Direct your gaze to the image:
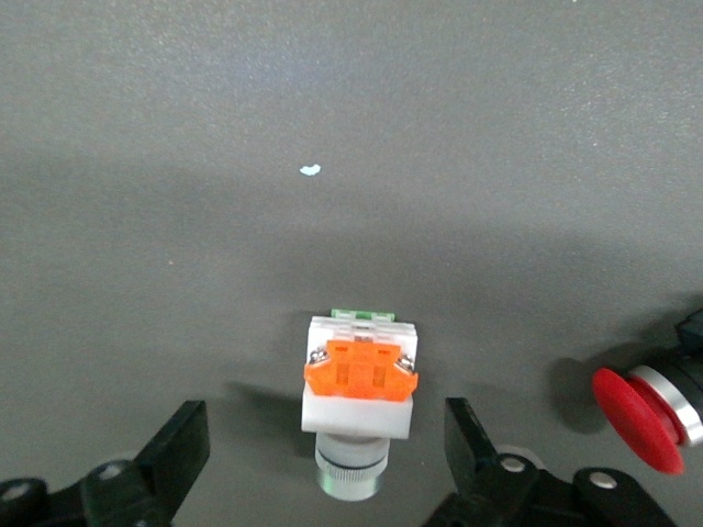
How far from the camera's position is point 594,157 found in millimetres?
146

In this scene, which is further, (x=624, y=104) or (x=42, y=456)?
(x=42, y=456)

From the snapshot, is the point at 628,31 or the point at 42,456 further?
the point at 42,456

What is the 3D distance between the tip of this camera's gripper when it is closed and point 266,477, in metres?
0.04

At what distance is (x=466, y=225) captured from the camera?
0.15 meters

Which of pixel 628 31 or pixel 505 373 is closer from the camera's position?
pixel 628 31

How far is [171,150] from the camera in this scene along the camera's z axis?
5.80 inches

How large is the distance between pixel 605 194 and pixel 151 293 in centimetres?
17.1

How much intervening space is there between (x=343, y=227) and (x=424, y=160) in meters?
0.04

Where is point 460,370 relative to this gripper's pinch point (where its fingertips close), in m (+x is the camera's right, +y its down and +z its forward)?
(0.052, -0.022, 0.004)

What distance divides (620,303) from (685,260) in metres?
0.03

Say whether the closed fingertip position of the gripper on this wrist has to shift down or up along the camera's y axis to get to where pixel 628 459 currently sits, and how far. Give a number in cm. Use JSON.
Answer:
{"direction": "down", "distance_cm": 1.9}

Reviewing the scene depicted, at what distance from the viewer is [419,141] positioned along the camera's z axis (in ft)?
0.48

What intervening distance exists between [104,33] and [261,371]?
0.13m

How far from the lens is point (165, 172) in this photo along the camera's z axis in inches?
5.87

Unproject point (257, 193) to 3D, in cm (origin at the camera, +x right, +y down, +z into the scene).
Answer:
(-3.4, -2.6, 15.1)

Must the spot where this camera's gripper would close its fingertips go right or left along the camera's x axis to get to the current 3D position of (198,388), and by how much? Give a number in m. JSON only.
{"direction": "left", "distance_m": 0.053}

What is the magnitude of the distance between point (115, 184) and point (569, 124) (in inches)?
6.27

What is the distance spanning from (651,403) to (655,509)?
0.06 m

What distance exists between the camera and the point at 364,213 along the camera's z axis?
152 millimetres

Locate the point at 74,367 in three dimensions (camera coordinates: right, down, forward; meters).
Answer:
(-0.113, 0.040, 0.170)

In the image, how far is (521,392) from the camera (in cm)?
17.0

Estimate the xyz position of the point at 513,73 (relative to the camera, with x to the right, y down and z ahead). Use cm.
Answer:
(5.2, -6.4, 13.9)

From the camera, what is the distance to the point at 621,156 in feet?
0.48

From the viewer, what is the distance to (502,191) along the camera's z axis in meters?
0.15
